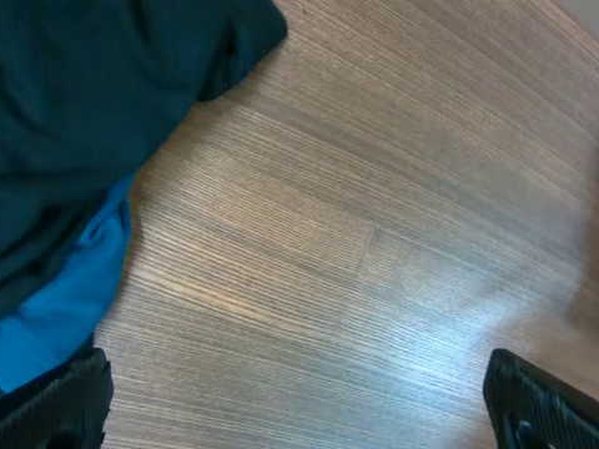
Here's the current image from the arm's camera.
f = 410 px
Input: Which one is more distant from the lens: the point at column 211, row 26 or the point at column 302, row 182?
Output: The point at column 302, row 182.
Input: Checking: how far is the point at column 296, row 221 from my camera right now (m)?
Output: Around 0.291 m.
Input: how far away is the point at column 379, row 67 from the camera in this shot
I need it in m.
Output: Around 0.318 m.
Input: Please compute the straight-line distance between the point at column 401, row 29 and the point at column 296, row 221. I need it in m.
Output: Around 0.181 m.
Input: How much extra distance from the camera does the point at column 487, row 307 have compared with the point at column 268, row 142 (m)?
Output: Around 0.067 m.
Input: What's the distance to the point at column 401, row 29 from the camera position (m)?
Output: Around 0.326 m.
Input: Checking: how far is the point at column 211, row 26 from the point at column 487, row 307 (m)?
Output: Around 0.309 m.
